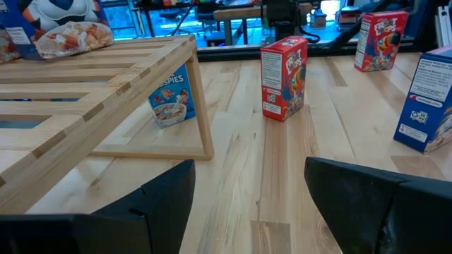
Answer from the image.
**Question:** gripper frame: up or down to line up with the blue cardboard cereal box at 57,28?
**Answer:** Up

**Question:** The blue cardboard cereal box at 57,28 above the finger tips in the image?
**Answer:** Yep

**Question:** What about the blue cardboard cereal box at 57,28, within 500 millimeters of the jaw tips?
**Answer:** Yep

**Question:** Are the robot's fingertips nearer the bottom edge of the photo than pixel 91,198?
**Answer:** Nope

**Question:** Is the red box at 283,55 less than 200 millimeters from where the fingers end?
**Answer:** Nope

